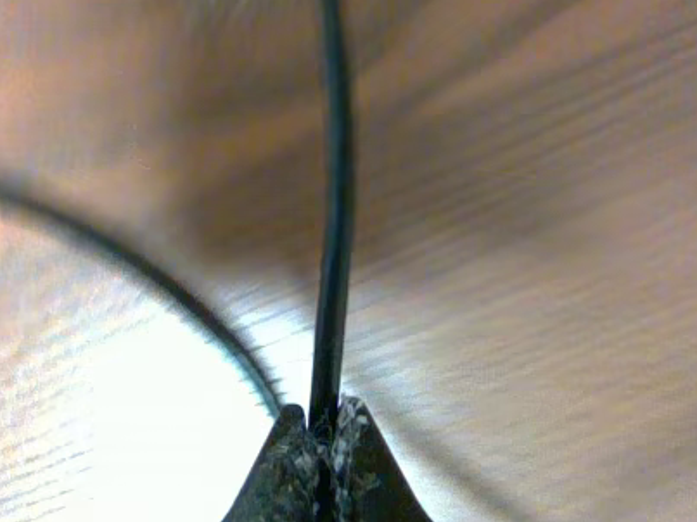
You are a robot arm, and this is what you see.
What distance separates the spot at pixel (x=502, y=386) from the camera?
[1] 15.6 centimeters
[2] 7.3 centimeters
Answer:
1
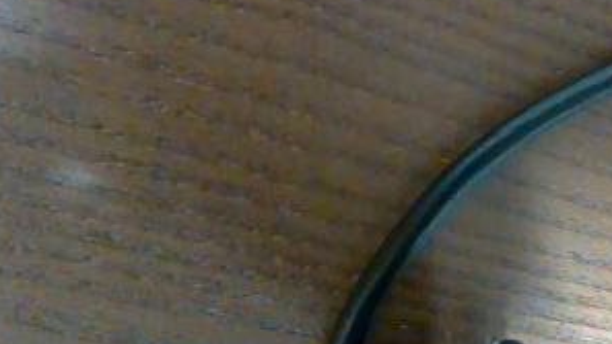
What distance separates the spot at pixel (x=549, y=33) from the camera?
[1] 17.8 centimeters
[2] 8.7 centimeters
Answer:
2
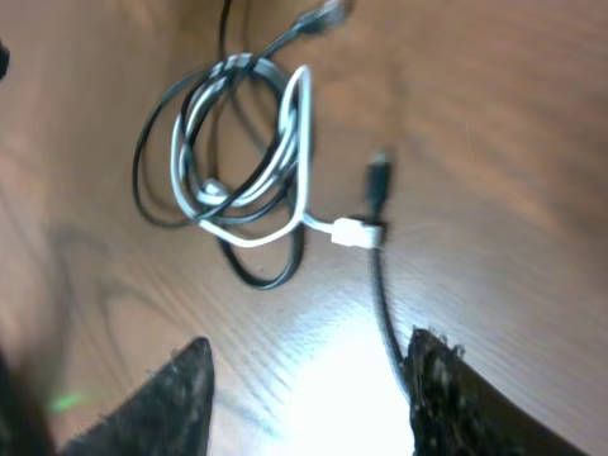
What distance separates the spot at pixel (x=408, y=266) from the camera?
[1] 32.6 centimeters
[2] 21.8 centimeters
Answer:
2
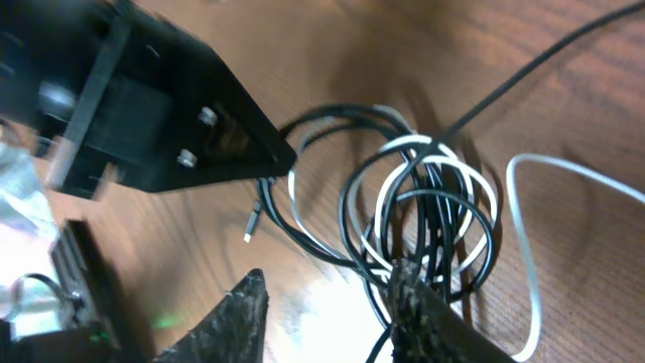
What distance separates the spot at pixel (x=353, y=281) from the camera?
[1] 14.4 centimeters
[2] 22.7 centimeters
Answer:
2
